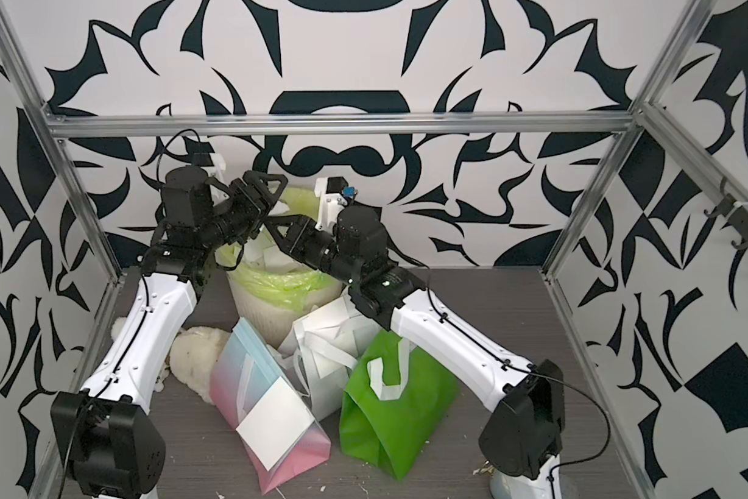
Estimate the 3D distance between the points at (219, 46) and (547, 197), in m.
0.818
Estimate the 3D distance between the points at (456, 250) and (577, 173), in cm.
32.5
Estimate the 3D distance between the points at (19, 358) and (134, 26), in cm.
65.5
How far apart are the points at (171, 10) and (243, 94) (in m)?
0.186
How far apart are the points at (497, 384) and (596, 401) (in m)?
0.666
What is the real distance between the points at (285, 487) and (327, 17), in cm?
85.7
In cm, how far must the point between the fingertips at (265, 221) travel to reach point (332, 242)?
14.1
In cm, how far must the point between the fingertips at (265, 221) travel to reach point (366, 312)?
25.3
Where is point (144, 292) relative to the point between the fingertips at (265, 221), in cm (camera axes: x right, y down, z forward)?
-12.8, 13.0, -20.8
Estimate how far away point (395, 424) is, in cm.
81.1
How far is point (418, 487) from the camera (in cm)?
87.3
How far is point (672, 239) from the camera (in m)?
0.876
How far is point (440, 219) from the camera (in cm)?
118.6
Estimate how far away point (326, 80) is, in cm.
91.9
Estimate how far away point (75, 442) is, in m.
0.485
